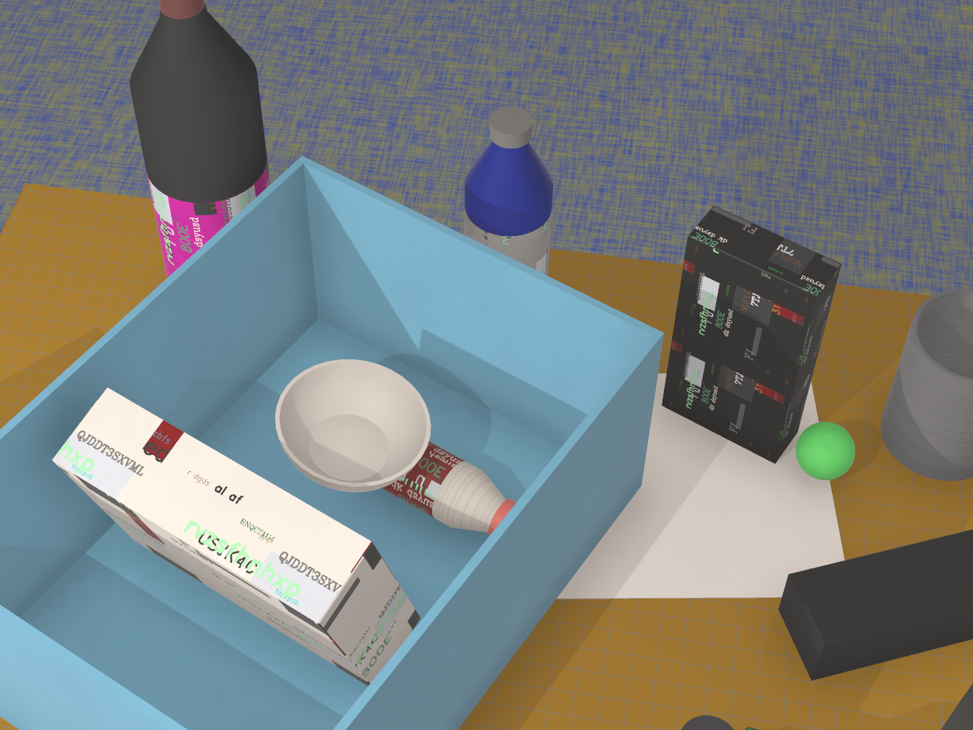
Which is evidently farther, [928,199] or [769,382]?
[928,199]

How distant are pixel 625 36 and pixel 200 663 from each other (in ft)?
6.170

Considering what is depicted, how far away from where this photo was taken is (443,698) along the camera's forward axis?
101.0 centimetres

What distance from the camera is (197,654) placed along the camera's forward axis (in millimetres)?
1098

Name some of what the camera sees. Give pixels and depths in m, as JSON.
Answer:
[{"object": "bowl", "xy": [352, 425], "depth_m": 1.160}, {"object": "box", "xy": [241, 535], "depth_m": 0.979}]

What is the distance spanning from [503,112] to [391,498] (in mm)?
289

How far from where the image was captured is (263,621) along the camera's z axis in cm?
111.5

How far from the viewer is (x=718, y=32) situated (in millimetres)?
2772

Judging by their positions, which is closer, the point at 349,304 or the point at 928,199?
the point at 349,304

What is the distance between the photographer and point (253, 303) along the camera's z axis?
3.925ft

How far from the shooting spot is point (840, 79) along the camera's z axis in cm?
269.7

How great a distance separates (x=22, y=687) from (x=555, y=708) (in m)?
0.342

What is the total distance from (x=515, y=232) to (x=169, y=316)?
0.259m

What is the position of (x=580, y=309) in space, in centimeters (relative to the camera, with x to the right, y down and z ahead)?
(6.3, -3.7, 109.4)

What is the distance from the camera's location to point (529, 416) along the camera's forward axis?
3.978 feet

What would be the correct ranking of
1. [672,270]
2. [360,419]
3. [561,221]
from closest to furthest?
[360,419] < [672,270] < [561,221]

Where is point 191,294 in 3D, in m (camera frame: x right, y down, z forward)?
(-0.202, -0.049, 1.118)

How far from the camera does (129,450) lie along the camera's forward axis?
1.015 m
